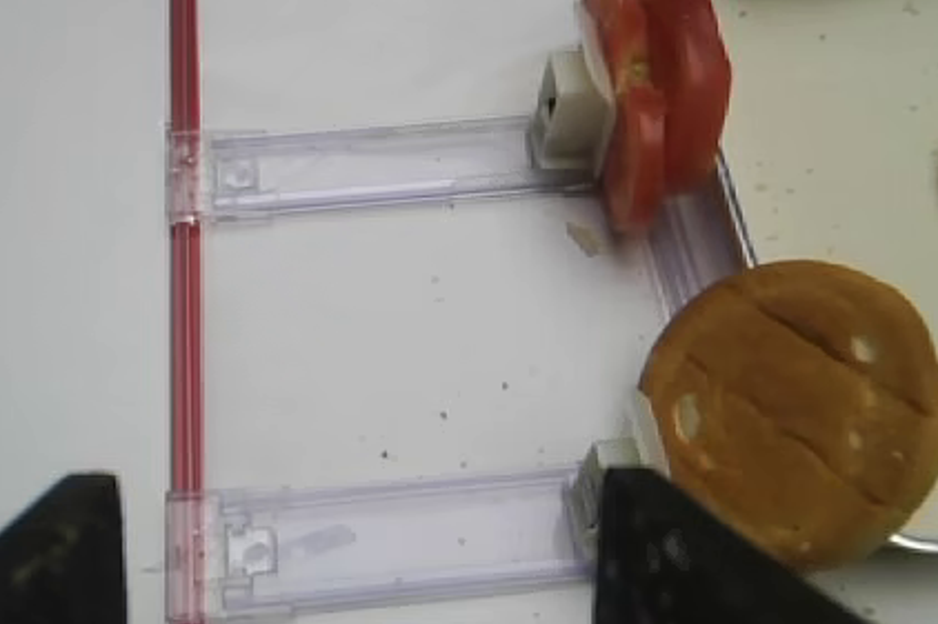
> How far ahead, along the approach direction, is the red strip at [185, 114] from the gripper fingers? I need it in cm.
The red strip at [185, 114] is 30.5 cm ahead.
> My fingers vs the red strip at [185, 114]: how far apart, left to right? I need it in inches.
Just about 2.4 in to the left.
